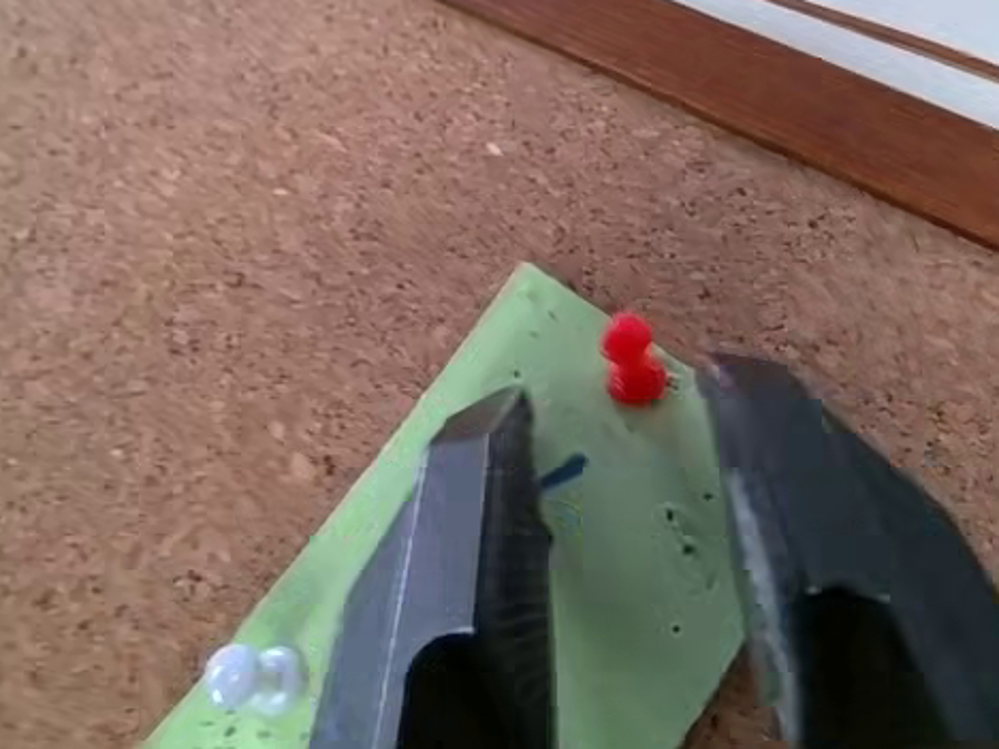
Q: Measure longest side of the small white pushpin seen at <242, 675>. Use inches.
A: 0.5in
Q: what is distance between the small white pushpin seen at <242, 675> and the green note seen at <645, 598>
Use inches.
A: 2.1in
Q: Tell me how far into the scene the small white pushpin seen at <242, 675> sits, measured from the camera. Use inches.
A: 4.2in
